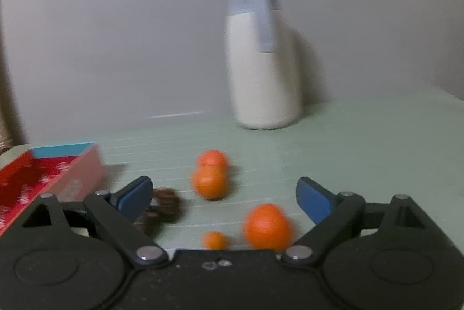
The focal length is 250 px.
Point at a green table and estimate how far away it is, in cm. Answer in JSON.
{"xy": [384, 147], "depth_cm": 32.6}
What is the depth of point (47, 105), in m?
0.645
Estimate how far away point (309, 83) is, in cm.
57.7
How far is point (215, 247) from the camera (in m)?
0.204
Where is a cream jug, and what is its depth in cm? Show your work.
Position in the image: (262, 79)
Opposite edges: (225, 58), (296, 49)
Apparent size = √((296 − 225)² + (58 − 49)²) = 72 px
Actual size ≈ 13.5 cm
Depth = focal length × actual size ÷ apparent size = 250 × 13.5 ÷ 72 = 46.9 cm
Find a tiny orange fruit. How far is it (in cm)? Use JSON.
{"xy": [214, 240], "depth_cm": 20.7}
